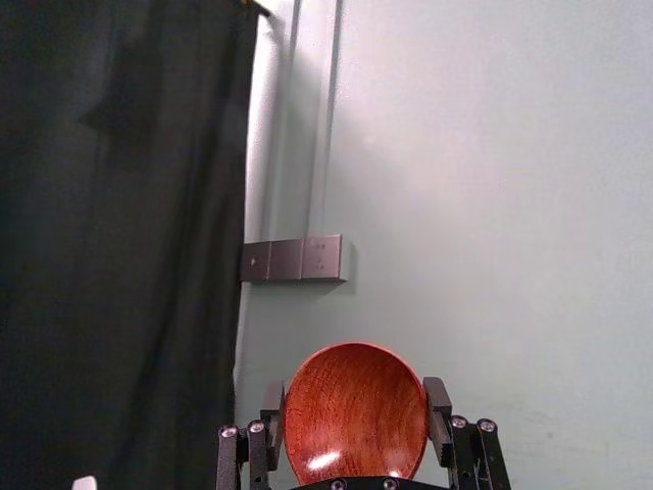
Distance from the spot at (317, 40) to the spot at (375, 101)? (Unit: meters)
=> about 0.252 m
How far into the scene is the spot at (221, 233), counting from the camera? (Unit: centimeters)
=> about 90.5 cm
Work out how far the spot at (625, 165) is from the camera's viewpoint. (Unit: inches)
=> about 22.3 in
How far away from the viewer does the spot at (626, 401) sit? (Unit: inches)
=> about 20.6 in
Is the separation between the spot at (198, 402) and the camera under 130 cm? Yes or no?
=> yes
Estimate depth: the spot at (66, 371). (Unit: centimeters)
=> about 71.1 cm
